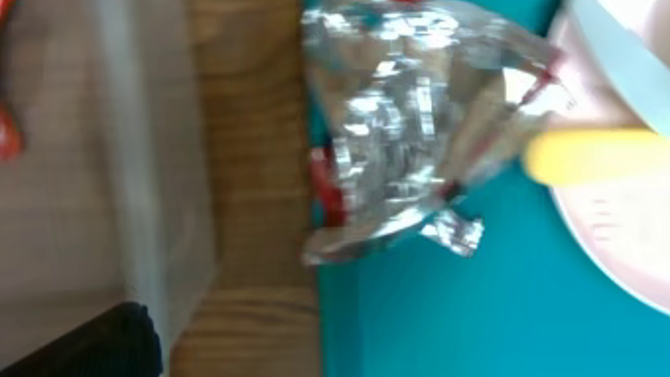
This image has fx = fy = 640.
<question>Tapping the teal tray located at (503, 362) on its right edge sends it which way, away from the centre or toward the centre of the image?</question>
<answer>Toward the centre</answer>
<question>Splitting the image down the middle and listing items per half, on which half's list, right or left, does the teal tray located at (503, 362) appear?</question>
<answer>Right</answer>
